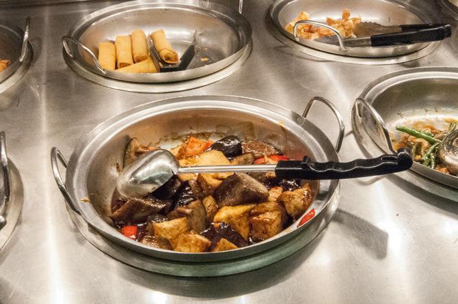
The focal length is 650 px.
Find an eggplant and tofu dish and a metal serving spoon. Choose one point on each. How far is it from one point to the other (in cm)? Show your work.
Eggplant and tofu dish: pixel (212, 199), depth ≈ 74.5 cm
Metal serving spoon: pixel (288, 169), depth ≈ 69.4 cm
Gap in the image plane ≈ 9.1 cm
Depth gap = 74.5 - 69.4 = 5.1 cm
Total distance = sqrt(gap in the image plane^2 + depth gap^2) = sqrt(9.1^2 + 5.1^2) = 10.4 cm
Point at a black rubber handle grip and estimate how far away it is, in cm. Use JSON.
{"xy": [344, 167], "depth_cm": 68.2}
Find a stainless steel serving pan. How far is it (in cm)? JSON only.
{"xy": [186, 120], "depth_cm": 84.9}
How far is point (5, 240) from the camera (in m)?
0.69
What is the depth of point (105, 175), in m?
0.79
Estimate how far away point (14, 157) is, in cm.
78.0
